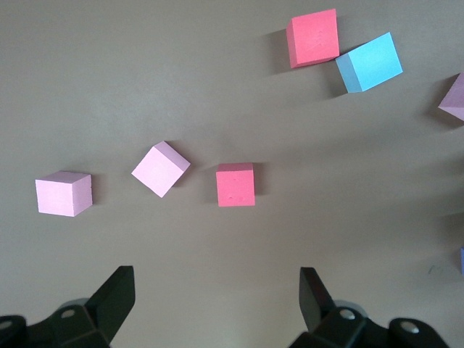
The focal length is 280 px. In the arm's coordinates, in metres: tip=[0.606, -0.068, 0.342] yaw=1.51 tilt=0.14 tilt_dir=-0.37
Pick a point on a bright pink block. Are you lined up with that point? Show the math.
Bright pink block: pixel (234, 177)
Where the gripper would land: (235, 175)
Gap right in the picture ≈ -0.003 m
Gap up in the picture ≈ -0.003 m
Picture right, in the arm's axes = (cos(yaw), sin(yaw)) = (cos(1.51), sin(1.51)) = (0.061, 0.998)
Picture up, in the arm's axes = (-sin(yaw), cos(yaw)) = (-0.998, 0.061)
Move = gap right * picture right + gap up * picture up = -0.003 * (0.061, 0.998) + (-0.003) * (-0.998, 0.061) = (0.003, -0.003) m
Goal = tip + move = (0.606, -0.068) + (0.003, -0.003) = (0.609, -0.071) m
Distance to move = sqrt(0.003^2 + (-0.003)^2) = 0.004 m
Lined up (within 0.02 m)? 0.004 < 0.02, so yes
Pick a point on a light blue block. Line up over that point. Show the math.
Light blue block: pixel (373, 63)
Where the gripper would land: (235, 175)
Gap right in the picture ≈ 0.198 m
Gap up in the picture ≈ 0.161 m
Picture right, in the arm's axes = (cos(yaw), sin(yaw)) = (cos(1.51), sin(1.51)) = (0.061, 0.998)
Picture up, in the arm's axes = (-sin(yaw), cos(yaw)) = (-0.998, 0.061)
Move = gap right * picture right + gap up * picture up = 0.198 * (0.061, 0.998) + 0.161 * (-0.998, 0.061) = (-0.149, 0.207) m
Goal = tip + move = (0.606, -0.068) + (-0.149, 0.207) = (0.457, 0.139) m
Distance to move = sqrt((-0.149)^2 + 0.207^2) = 0.255 m
Lined up to begin with (within 0.02 m)? 0.255 >= 0.02, so no
